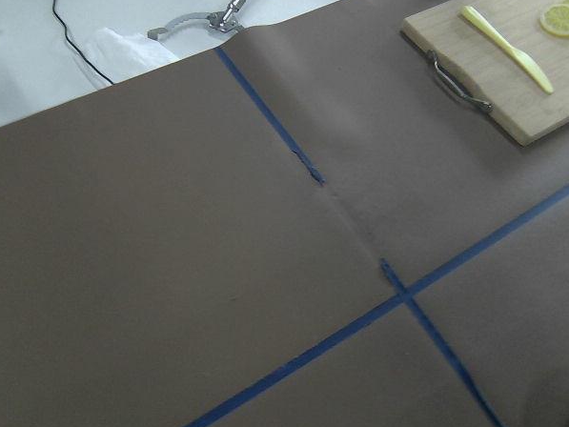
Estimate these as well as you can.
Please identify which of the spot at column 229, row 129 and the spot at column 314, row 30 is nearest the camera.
Closer: the spot at column 229, row 129
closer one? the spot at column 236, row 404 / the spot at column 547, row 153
The spot at column 236, row 404 is the nearer one.
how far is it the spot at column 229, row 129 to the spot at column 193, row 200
Around 10.3 centimeters.
